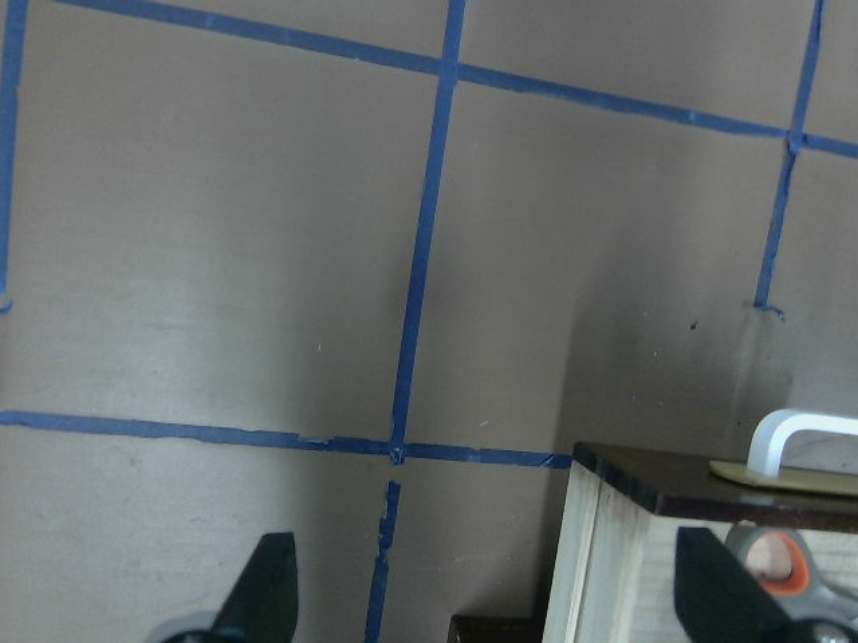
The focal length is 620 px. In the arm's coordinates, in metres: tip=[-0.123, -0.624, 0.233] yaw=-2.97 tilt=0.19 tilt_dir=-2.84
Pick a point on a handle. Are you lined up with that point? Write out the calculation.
Handle: at (779, 425)
Spot straight below the gripper: (382, 382)
Gap right in the image ~ 0.163 m
Gap up in the image ~ -0.002 m
Image right, in the arm's axes = (cos(yaw), sin(yaw)) = (cos(-2.97), sin(-2.97)) = (-0.985, -0.171)
Image up, in the arm's axes = (-sin(yaw), cos(yaw)) = (0.171, -0.985)
Move = gap right * image right + gap up * image up = 0.163 * (-0.985, -0.171) + (-0.002) * (0.171, -0.985) = (-0.161, -0.026) m
New position = tip + move = (-0.123, -0.624) + (-0.161, -0.026) = (-0.284, -0.650) m
Distance to move = sqrt((-0.161)**2 + (-0.026)**2) = 0.163 m
Lined up (within 0.02 m)? 0.163 >= 0.02, so no
